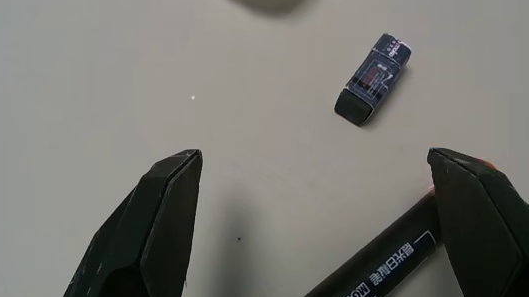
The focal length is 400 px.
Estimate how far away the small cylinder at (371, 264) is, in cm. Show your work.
Real size: about 1.7 cm
Endpoints: (360, 251), (392, 289)
Size in pixels = sqrt((392 - 360)^2 + (289 - 251)^2) = 50 px
Distance = focal length * real size / size in pixels = 400 * 1.7 / 50 = 13.6 cm
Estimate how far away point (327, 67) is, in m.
0.18
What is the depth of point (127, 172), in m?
0.15
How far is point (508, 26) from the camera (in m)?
0.20
